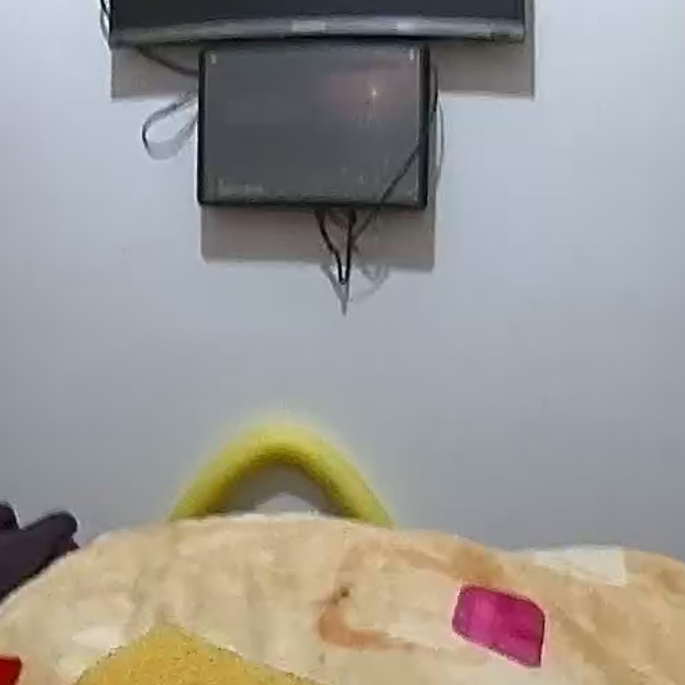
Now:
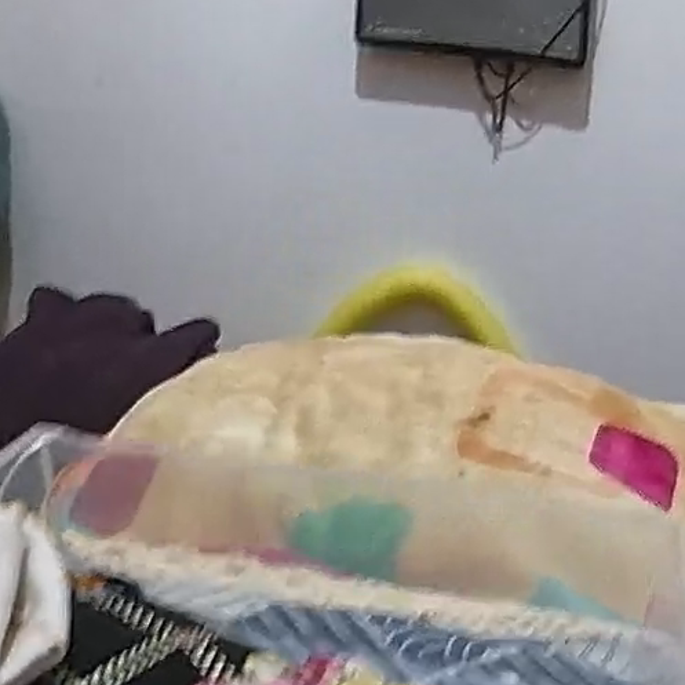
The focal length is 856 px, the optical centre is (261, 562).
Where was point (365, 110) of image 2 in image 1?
[212, 273]
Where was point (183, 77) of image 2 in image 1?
[34, 252]
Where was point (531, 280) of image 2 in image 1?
[389, 429]
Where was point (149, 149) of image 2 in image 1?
[4, 327]
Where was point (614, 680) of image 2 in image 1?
out of view
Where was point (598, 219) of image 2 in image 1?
[451, 360]
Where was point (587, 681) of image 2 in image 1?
out of view
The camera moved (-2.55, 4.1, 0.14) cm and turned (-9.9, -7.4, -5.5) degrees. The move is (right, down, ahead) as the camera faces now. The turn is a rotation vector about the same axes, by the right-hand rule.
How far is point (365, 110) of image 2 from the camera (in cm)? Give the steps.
Match in image 1: (212, 273)
Lens distortion: too large to triangulate
Depth ≈ 137.2 cm
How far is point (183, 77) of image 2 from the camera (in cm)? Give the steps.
Match in image 1: (34, 252)
Lens distortion: too large to triangulate
Depth ≈ 145.0 cm
